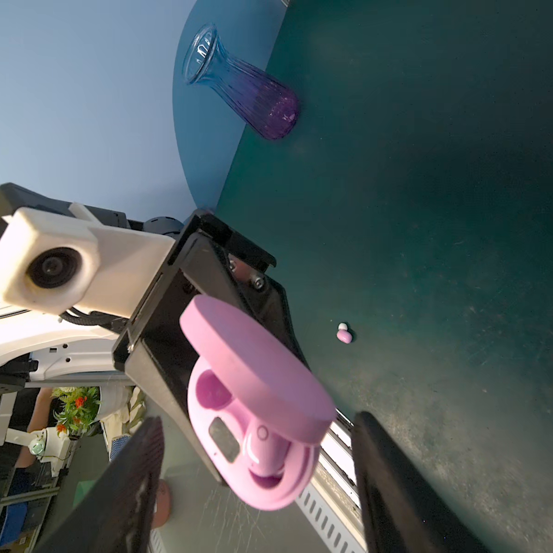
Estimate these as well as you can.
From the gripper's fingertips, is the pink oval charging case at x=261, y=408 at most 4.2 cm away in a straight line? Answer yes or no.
yes
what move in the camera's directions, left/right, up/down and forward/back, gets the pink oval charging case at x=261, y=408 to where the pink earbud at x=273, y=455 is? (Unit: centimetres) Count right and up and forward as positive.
0, -2, 1
